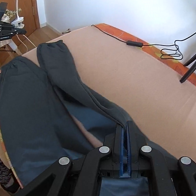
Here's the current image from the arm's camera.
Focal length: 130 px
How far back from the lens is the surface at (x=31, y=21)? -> 1287mm
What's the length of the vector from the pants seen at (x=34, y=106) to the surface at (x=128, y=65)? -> 310mm
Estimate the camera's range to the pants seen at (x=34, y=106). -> 306mm
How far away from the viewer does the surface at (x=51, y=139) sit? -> 257mm
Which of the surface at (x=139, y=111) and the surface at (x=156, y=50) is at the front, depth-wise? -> the surface at (x=139, y=111)
